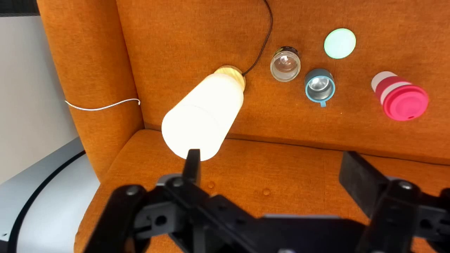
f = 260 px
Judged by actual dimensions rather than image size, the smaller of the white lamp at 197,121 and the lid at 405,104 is the lid.
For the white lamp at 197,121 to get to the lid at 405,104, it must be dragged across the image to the right.
